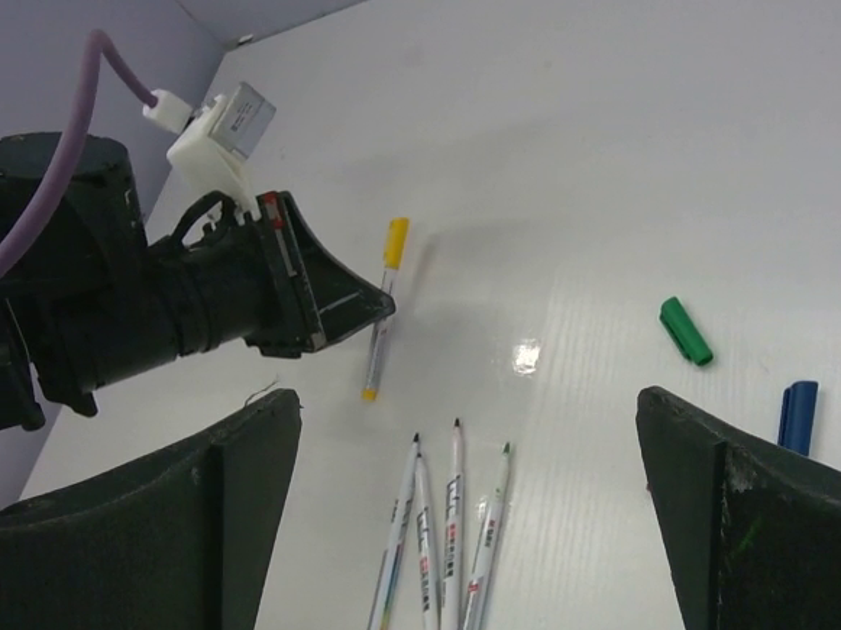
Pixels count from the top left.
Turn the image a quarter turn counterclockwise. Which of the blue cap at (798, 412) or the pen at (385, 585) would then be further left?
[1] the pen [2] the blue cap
2
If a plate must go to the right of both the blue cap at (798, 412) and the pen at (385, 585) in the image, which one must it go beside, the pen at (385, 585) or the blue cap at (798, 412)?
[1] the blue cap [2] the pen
1
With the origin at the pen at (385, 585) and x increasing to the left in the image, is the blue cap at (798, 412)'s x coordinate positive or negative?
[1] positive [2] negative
2
